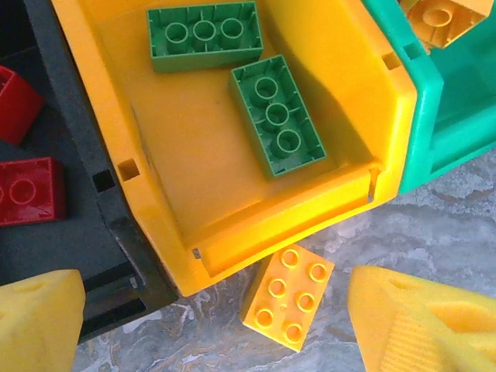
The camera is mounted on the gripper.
Seen through the back of a slide of this image, which side holds the black bin at (81, 130), right or left? right
A puck slides from the yellow bin at (341, 89) horizontally toward the left border of the image. Will it go over the image's central vertical line? yes
Suppose the black bin at (81, 130) gets bumped rightward in the photo. Does that move it toward the centre? yes
